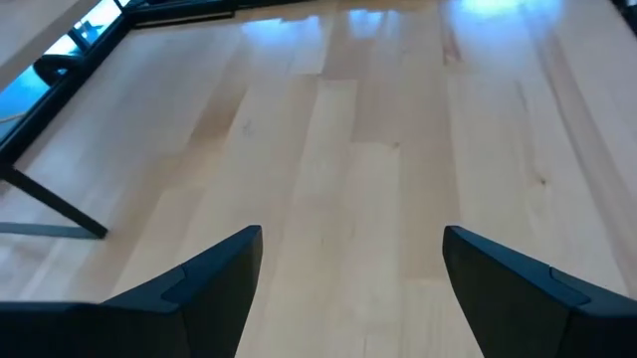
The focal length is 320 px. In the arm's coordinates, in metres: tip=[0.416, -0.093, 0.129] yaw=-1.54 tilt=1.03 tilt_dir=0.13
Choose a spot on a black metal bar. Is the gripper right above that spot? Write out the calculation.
Black metal bar: pixel (94, 232)
Going straight down, the gripper lands at: (370, 335)
Offset right in the picture ~ -0.244 m
Offset up in the picture ~ 0.094 m
Picture right, in the arm's axes = (cos(yaw), sin(yaw)) = (cos(-1.54), sin(-1.54)) = (0.031, -1.000)
Picture up, in the arm's axes = (-sin(yaw), cos(yaw)) = (1.000, 0.031)
Move = offset right * picture right + offset up * picture up = -0.244 * (0.031, -1.000) + 0.094 * (1.000, 0.031) = (0.086, 0.247) m
Target = tip + move = (0.416, -0.093) + (0.086, 0.247) = (0.502, 0.154) m
Length of the move = sqrt(0.086**2 + 0.247**2) = 0.262 m
Lined up (within 0.02 m)? 0.262 >= 0.02, so no
